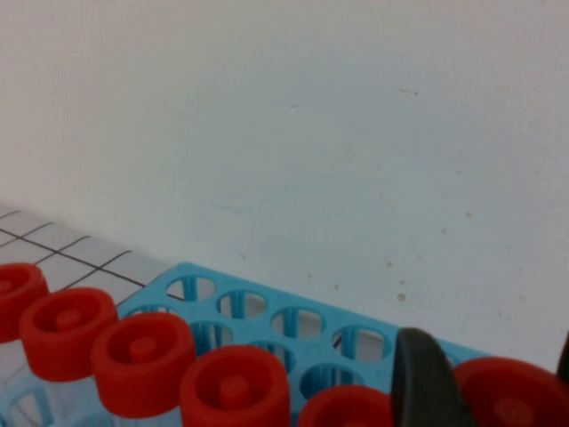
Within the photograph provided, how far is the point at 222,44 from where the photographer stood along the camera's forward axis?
0.30 metres

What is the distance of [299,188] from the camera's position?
0.30 meters

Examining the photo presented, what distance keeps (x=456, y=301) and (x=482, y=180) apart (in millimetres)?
67

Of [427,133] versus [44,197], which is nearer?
[427,133]

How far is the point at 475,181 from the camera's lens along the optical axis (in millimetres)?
253

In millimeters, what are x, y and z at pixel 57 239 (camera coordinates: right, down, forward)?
(-171, 14, 419)

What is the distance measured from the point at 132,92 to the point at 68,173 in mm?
102

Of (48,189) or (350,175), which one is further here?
(48,189)

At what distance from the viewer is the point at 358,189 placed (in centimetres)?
28.5

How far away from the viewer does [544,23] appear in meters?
0.22

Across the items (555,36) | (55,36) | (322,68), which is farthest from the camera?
(55,36)

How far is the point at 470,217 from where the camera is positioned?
260 mm

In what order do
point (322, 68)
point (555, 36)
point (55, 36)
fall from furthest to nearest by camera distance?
point (55, 36)
point (322, 68)
point (555, 36)

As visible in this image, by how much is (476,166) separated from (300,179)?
0.310 ft

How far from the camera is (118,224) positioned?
400 millimetres

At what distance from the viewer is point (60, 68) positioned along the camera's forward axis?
36.9 centimetres

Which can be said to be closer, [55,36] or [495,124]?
[495,124]

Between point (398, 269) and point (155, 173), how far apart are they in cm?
17.3

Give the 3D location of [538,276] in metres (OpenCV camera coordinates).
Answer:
(0.122, 0.025, 0.253)

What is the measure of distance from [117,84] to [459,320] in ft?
0.82

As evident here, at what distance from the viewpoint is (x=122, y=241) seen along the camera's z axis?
0.41 meters

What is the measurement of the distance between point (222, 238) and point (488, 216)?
6.52 inches

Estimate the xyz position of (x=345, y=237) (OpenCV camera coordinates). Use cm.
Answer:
(3.8, 0.9, 30.0)
